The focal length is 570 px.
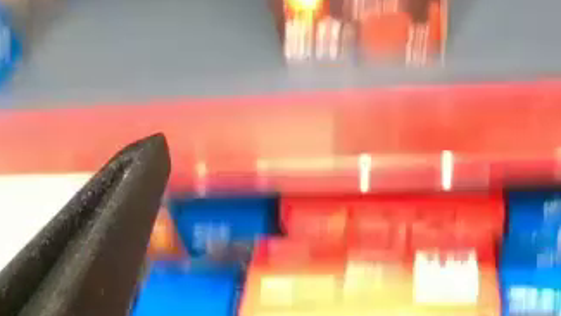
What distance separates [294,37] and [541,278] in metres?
0.345

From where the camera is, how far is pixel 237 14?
1.185 feet

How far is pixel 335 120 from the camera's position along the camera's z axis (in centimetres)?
29.4

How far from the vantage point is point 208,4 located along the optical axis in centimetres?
37.6

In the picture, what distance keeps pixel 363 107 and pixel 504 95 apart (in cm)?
6.8

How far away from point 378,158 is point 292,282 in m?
0.266

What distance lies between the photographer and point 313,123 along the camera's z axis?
298mm

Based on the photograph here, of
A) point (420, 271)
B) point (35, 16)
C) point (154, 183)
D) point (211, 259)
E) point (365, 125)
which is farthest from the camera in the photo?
point (211, 259)

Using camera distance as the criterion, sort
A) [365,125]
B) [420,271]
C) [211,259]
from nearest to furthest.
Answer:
[365,125], [420,271], [211,259]

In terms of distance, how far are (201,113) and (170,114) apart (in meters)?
0.018

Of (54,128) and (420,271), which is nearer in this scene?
(54,128)

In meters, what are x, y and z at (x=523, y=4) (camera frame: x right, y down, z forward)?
(0.133, -0.084, 0.308)

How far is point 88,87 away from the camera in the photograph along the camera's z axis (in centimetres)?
34.1

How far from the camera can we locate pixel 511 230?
0.540 metres

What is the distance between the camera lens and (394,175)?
30.6 centimetres

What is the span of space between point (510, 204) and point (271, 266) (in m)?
0.242

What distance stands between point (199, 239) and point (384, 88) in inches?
17.70

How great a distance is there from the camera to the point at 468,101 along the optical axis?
0.273m

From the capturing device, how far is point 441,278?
502 mm

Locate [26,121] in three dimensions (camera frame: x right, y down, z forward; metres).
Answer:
(-0.141, -0.020, 0.345)

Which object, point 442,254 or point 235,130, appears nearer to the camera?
point 235,130

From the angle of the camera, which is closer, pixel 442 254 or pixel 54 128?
pixel 54 128

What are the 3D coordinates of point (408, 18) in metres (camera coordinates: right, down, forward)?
(0.063, -0.068, 0.283)
